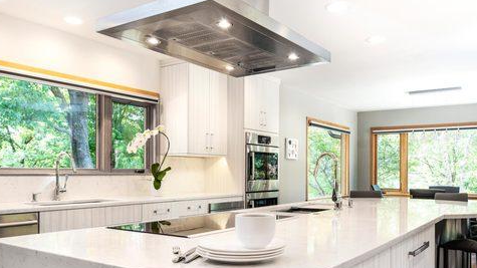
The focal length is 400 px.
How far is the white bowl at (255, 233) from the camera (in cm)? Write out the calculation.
Opposite edges: (234, 230), (275, 230)
True size ≈ 11.0 cm
Size in the image = 275 - 234 = 41 px
Distance from the camera = focal length · true size / size in the image = 400 · 11.0 / 41 = 107.3 cm
